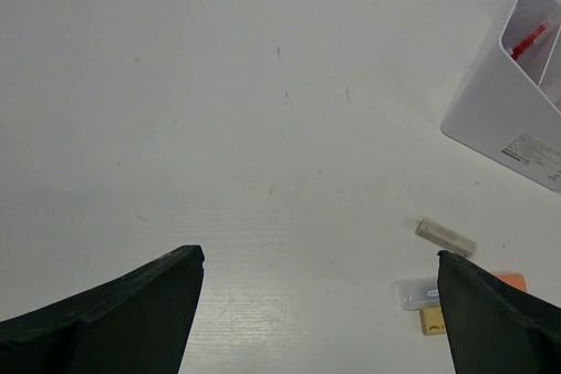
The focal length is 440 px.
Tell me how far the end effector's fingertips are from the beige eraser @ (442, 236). 26.5 centimetres
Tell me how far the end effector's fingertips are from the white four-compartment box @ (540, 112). 29.7 centimetres
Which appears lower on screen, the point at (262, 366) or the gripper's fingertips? the point at (262, 366)
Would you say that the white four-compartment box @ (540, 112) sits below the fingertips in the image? no
